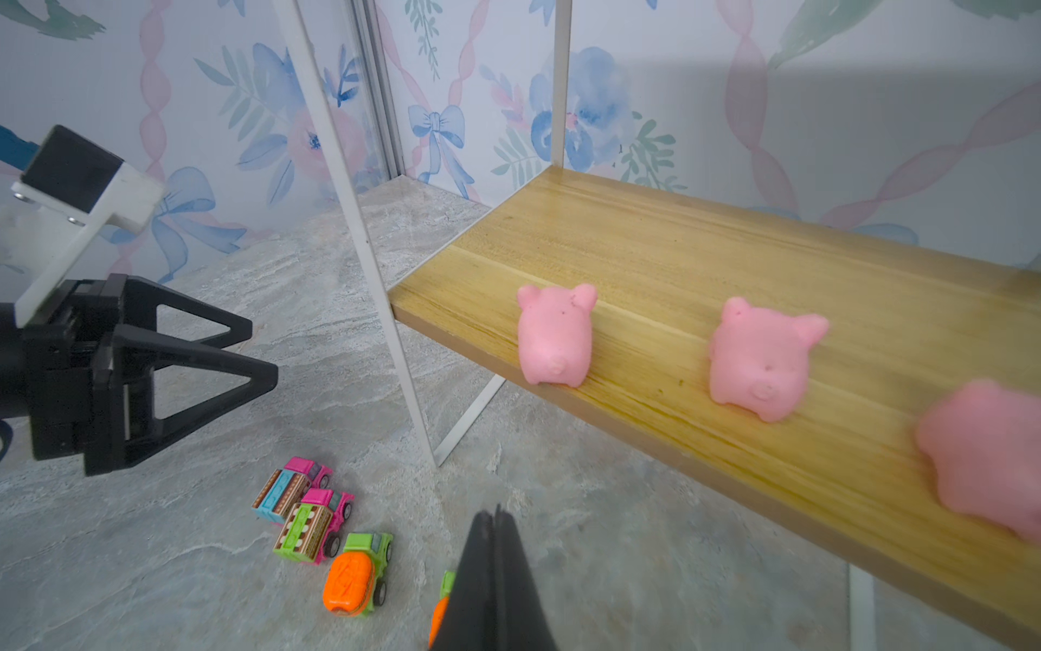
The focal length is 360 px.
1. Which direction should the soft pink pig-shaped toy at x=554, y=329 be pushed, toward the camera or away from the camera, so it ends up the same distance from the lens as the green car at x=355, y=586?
away from the camera
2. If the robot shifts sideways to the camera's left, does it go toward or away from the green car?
toward
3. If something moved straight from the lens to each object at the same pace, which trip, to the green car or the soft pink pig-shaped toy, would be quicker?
the soft pink pig-shaped toy
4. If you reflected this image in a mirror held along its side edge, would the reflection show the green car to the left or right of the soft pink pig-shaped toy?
right
